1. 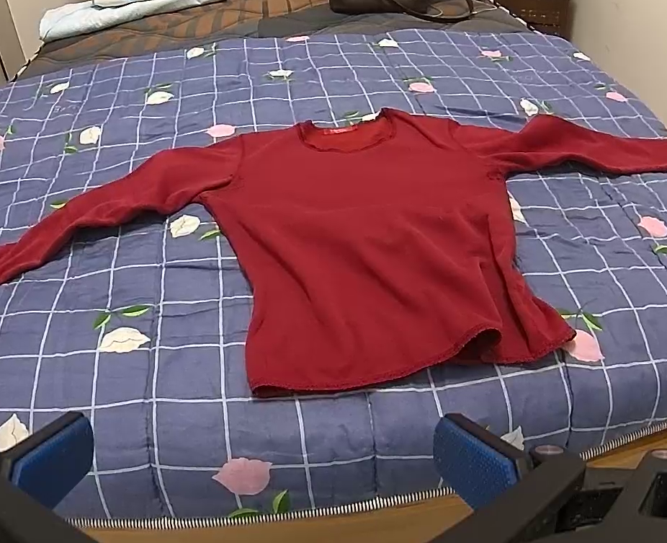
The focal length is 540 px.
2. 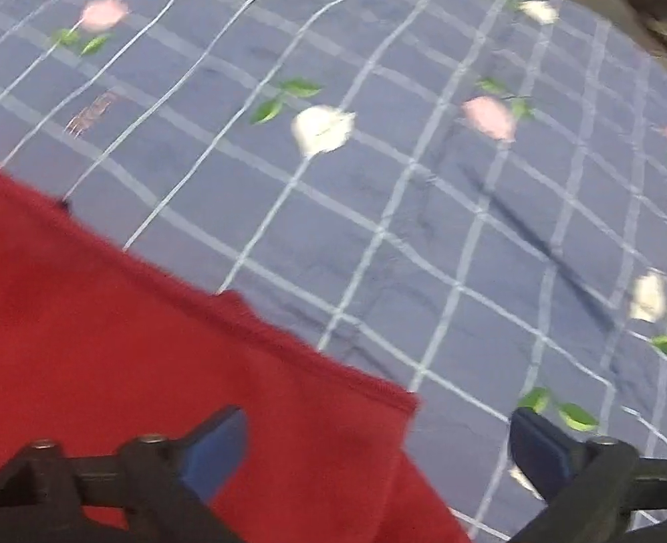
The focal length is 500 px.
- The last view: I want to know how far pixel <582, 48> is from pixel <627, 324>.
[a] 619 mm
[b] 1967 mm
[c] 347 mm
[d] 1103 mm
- c
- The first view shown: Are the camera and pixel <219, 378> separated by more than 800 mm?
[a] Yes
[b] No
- b
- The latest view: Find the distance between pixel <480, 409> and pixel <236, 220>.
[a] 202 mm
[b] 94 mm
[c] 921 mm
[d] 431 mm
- a
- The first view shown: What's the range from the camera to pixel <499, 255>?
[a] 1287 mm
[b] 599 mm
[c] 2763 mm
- b
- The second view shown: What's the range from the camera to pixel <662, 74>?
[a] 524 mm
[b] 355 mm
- a
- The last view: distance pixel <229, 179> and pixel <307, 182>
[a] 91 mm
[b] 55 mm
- b
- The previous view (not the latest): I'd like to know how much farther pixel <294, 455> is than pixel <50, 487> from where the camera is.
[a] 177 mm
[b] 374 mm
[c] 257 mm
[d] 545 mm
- b
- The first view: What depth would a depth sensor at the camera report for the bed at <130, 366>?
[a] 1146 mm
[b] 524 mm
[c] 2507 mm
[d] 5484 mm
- b
